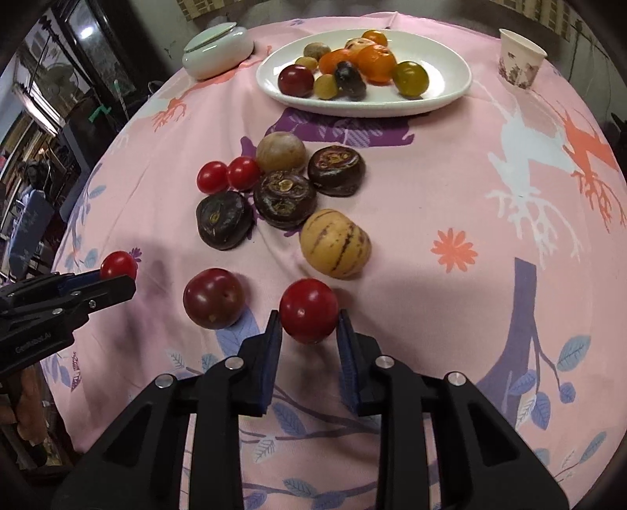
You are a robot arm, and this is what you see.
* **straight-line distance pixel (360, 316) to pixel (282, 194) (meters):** 0.093
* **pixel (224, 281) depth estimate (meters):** 0.140
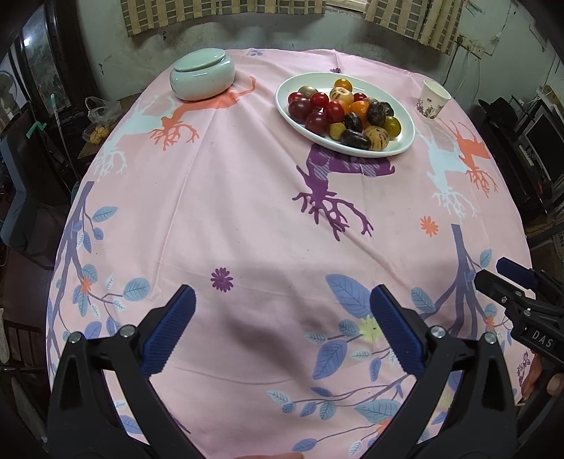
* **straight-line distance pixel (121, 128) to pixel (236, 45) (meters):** 0.820
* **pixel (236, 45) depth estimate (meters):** 0.767
